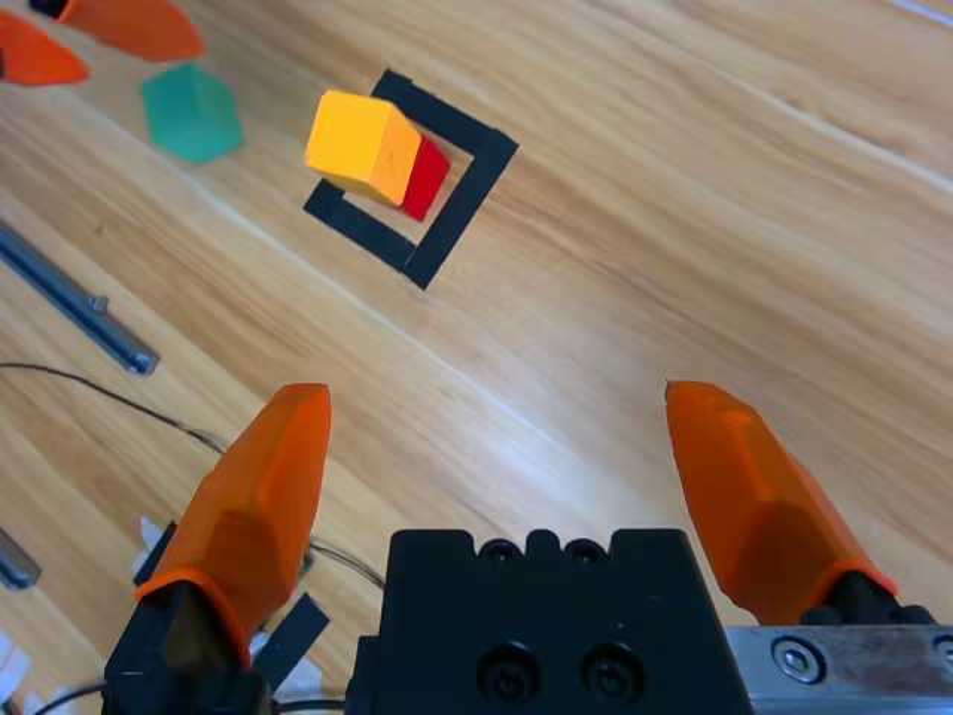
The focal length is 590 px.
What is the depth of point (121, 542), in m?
0.409
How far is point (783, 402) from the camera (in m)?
0.301
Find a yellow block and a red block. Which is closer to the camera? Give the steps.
Yellow block: pixel (362, 145), depth ~ 27.8 cm
Red block: pixel (432, 167), depth ~ 33.0 cm
Compare the depths: 27.8 < 33.0
Closer: yellow block
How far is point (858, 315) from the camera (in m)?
0.293
